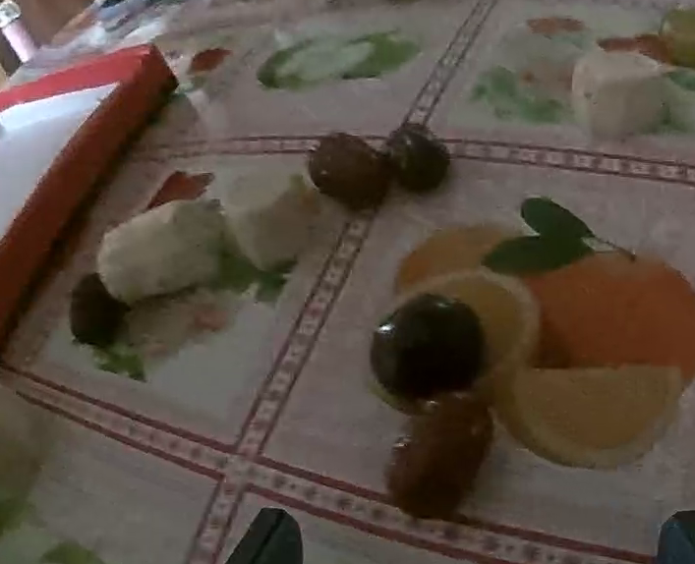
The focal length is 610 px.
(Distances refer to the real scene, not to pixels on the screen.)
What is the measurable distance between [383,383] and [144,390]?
8.3 centimetres

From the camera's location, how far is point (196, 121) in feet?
0.906

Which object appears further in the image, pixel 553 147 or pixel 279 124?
pixel 279 124

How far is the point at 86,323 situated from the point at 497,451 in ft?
0.472

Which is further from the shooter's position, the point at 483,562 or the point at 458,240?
the point at 458,240

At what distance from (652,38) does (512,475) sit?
7.49 inches

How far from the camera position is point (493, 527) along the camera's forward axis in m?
0.121

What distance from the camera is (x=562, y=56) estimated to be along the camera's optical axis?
0.718 ft

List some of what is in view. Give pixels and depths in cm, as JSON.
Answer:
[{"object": "brown fruit", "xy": [440, 455], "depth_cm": 11.9}]

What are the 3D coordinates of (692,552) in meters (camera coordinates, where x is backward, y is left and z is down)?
(-0.082, -0.057, 0.045)

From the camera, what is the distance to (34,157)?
1.074ft

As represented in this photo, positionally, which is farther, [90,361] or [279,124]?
[279,124]

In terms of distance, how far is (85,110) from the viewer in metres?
0.340

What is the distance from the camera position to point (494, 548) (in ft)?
0.386

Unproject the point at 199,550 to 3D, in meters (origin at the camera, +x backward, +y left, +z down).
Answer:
(-0.141, 0.041, 0.066)

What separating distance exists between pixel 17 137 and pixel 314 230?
292mm

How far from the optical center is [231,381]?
17.1 centimetres

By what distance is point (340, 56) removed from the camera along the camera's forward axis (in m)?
0.268
